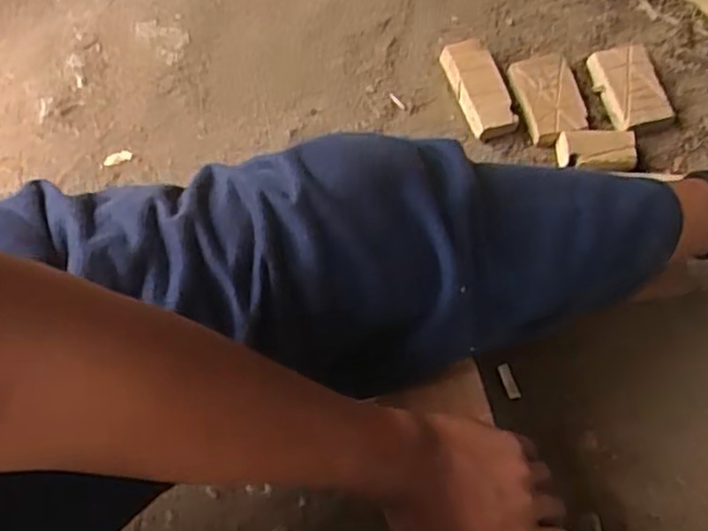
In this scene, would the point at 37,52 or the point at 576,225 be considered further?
the point at 37,52

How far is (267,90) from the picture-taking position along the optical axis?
0.687 m

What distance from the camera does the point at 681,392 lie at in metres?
0.602

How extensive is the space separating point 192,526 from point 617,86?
0.567 m

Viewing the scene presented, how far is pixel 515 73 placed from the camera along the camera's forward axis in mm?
701

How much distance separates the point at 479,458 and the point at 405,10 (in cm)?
50.7

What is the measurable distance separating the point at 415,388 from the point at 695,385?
0.300 m

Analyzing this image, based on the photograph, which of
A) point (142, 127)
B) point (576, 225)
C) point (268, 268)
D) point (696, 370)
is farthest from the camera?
point (142, 127)

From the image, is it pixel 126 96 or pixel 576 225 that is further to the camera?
pixel 126 96

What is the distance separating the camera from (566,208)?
1.579 feet

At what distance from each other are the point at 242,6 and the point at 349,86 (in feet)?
0.469

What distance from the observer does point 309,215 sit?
0.360 m

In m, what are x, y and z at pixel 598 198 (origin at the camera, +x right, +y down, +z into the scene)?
(0.174, -0.048, 0.499)

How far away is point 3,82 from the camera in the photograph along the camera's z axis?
2.287ft

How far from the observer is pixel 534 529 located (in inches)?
15.90

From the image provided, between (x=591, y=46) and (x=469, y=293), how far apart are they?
18.24 inches

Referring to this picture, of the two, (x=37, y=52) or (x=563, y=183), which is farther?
(x=37, y=52)

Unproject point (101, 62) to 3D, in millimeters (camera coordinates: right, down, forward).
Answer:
(-248, -200, 691)

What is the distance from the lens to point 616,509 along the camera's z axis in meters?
0.570

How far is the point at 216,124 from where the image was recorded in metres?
0.673

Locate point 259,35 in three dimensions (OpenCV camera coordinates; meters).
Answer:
(-0.095, -0.233, 0.712)

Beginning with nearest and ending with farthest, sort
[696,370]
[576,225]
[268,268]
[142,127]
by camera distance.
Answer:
[268,268] → [576,225] → [696,370] → [142,127]

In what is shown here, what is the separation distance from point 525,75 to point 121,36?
0.406 meters
